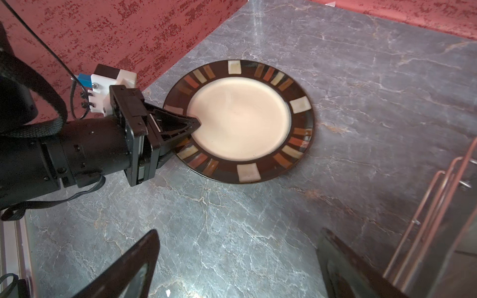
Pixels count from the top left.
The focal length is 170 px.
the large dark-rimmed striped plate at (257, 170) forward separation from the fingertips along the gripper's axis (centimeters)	12.3
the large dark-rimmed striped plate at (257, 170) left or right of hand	right
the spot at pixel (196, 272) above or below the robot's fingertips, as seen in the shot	below
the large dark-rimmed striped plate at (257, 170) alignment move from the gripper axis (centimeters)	right 3.1, down 4.1
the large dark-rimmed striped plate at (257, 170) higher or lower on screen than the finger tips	higher
